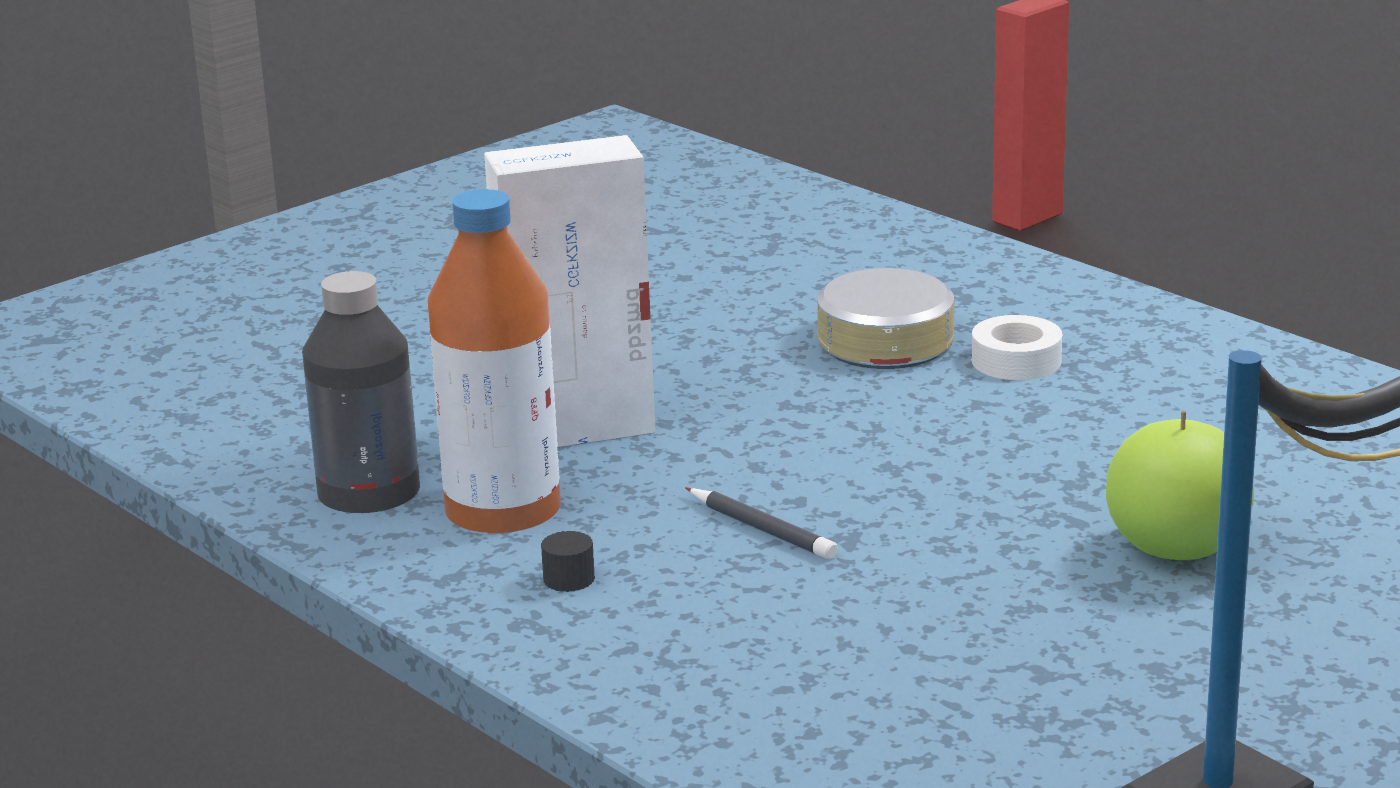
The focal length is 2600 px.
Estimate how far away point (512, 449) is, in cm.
140.1
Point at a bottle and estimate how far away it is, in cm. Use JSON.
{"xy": [360, 401], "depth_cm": 141.8}
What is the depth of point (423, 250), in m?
1.796
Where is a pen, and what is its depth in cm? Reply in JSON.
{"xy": [767, 523], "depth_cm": 140.5}
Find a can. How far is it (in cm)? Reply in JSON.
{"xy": [885, 318], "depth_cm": 158.2}
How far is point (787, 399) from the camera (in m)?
1.563
